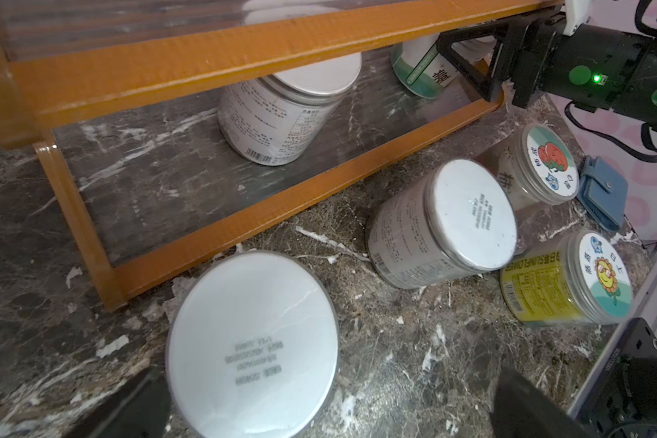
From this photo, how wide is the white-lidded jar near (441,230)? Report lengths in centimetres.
Roughly 7.9 cm.
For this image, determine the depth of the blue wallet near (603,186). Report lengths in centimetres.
Roughly 52.1 cm.
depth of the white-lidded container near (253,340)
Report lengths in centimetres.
Roughly 16.4 cm.
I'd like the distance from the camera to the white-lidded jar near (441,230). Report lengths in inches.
Roughly 9.6 in.
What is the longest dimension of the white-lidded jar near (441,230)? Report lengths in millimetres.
Roughly 121 mm.
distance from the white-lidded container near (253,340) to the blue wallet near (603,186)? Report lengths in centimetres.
Roughly 58.8 cm.
